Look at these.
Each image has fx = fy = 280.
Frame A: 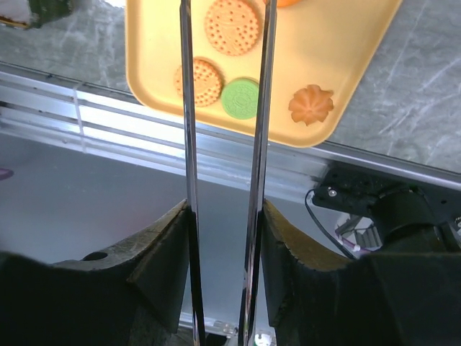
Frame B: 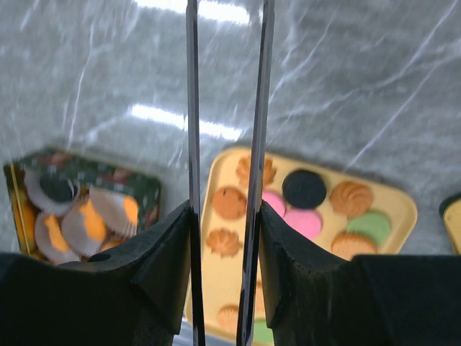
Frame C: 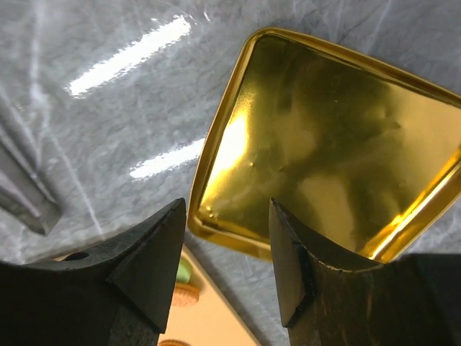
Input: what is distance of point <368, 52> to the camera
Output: 168 mm
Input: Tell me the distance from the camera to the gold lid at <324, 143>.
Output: 202 mm
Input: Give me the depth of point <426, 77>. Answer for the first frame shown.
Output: 266 mm
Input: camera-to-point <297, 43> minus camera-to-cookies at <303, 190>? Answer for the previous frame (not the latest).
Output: -44 mm
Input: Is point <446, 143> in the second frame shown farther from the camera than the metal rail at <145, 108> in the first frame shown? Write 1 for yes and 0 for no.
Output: 0
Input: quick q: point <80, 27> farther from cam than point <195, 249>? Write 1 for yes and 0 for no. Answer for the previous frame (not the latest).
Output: 1
